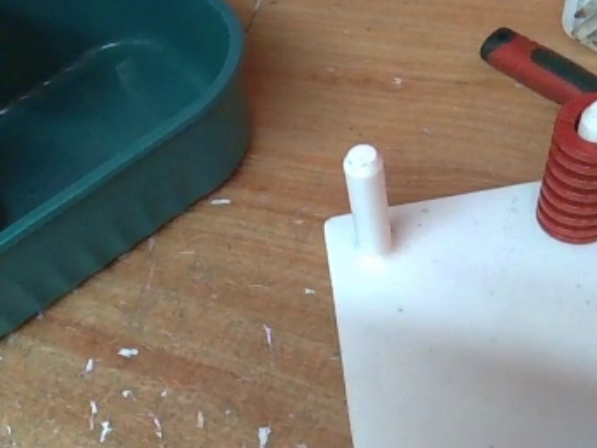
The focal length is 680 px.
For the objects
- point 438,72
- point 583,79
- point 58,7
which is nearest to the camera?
point 583,79

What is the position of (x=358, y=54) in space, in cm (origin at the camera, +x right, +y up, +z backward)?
(3.2, 9.0, -36.8)

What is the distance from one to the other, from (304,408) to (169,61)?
217 mm

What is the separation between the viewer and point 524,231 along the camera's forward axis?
274 millimetres

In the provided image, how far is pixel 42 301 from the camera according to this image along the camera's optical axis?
0.299 m

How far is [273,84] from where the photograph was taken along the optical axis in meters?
0.367

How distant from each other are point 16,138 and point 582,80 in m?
0.292

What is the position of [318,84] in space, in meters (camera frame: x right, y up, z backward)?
(0.010, 0.073, -0.361)

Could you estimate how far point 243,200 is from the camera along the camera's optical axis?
12.85 inches

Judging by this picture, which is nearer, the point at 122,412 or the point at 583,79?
the point at 122,412

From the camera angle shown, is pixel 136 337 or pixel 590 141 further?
pixel 136 337

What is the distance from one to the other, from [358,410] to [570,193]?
109mm

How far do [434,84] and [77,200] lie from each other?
7.37 inches

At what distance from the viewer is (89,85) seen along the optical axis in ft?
1.269

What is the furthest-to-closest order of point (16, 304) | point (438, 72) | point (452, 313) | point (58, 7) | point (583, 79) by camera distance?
point (58, 7), point (438, 72), point (583, 79), point (16, 304), point (452, 313)

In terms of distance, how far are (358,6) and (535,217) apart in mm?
177

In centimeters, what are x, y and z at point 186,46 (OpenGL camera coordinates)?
(-6.1, 9.6, -36.7)

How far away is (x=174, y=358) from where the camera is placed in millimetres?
284

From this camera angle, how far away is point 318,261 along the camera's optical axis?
300mm

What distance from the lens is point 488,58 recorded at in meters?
0.337

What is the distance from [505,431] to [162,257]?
6.66 inches

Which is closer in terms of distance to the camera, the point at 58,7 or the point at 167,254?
the point at 167,254

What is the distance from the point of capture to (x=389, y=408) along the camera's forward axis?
0.242m
